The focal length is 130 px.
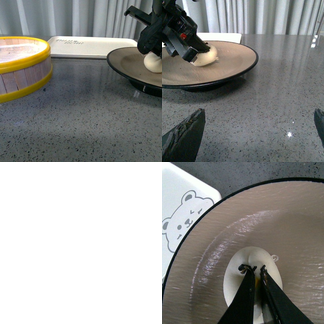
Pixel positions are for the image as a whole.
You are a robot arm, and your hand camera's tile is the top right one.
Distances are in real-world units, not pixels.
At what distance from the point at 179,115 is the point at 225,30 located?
593 millimetres

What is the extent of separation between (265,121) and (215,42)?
0.845 feet

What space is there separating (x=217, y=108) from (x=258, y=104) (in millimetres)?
64

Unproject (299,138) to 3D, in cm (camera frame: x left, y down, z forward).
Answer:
(-6.8, 6.9, 15.8)

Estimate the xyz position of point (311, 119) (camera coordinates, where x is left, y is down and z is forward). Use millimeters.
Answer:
(-96, 54, 185)

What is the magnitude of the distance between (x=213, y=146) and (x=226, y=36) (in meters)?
0.55

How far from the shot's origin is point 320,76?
30.1 centimetres

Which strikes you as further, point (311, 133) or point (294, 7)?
point (294, 7)

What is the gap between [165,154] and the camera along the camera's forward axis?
6.1cm

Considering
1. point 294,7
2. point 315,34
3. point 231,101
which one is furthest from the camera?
point 315,34

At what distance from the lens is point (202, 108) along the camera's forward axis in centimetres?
20.8

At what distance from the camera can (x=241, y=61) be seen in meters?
0.28

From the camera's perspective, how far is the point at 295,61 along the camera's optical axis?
37.8 cm

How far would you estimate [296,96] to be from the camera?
234mm

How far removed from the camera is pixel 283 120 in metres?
0.18

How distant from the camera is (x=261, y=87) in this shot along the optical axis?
0.858ft
